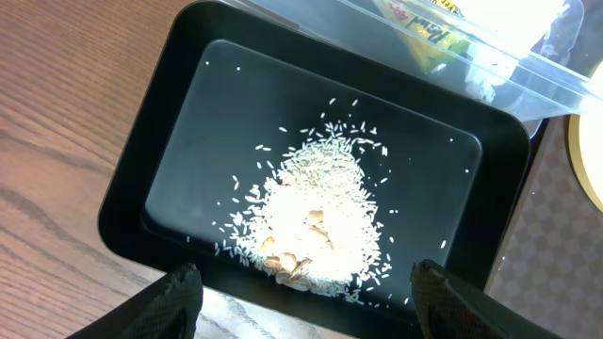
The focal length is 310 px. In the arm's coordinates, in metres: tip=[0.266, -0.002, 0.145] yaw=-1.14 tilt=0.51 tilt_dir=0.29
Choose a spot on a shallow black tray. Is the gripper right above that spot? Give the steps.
Shallow black tray: at (217, 104)
Spot straight below the gripper: (287, 221)
Gap right in the image ≈ -0.058 m
Gap up in the image ≈ 0.093 m
Image right, in the arm's axes = (cos(yaw), sin(yaw)) = (cos(-1.14), sin(-1.14)) = (0.418, -0.909)
Image up, in the arm's axes = (-sin(yaw), cos(yaw)) = (0.909, 0.418)
Move = gap right × image right + gap up × image up = -0.058 × (0.418, -0.909) + 0.093 × (0.909, 0.418) = (0.060, 0.092) m
Target = tip + move = (0.266, -0.002) + (0.060, 0.092) = (0.326, 0.090) m
Distance to move = √(0.060² + 0.092²) = 0.110 m
Lined up (within 0.02 m)? 0.110 ≥ 0.02, so no
